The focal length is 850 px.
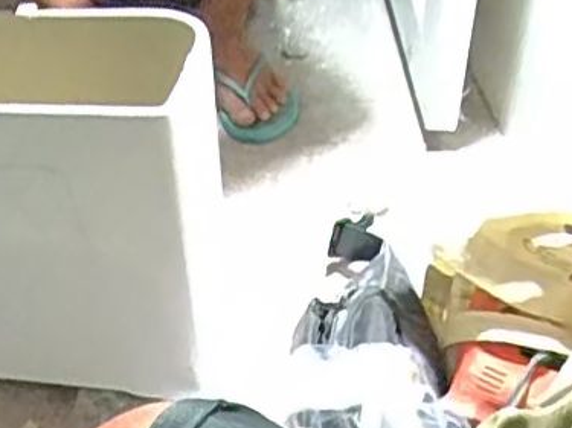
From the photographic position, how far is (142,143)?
23.35 inches

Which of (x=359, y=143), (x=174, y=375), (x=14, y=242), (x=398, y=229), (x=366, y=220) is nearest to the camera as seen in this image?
(x=14, y=242)

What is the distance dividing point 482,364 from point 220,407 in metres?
0.363

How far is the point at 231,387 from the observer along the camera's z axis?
771 mm

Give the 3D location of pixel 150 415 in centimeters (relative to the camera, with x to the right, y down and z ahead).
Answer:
(-6.7, 9.9, 41.8)

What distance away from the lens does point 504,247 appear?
0.714 m

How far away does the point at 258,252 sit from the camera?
3.231ft

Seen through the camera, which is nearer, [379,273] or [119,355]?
[119,355]

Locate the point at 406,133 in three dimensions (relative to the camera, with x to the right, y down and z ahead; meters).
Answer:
(0.152, -0.103, 1.096)

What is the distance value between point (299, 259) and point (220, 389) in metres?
0.253

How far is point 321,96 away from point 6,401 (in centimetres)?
54.9

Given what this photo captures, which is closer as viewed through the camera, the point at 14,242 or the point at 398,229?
the point at 14,242

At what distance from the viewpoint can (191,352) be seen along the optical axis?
2.424 feet

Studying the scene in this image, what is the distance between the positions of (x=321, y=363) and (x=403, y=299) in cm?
15.0

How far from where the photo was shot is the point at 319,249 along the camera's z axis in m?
0.985

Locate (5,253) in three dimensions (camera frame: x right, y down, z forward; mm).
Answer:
(-230, 33, 688)

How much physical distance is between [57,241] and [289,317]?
0.308 meters

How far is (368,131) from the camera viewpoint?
1123 mm

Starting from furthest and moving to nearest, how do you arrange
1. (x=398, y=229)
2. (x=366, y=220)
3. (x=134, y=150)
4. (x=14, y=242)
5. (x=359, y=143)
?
(x=398, y=229), (x=359, y=143), (x=366, y=220), (x=14, y=242), (x=134, y=150)

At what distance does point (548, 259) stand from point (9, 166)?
1.424 feet

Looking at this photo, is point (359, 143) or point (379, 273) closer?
point (379, 273)

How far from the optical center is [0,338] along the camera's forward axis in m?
0.752

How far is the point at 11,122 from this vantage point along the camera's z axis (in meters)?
0.600
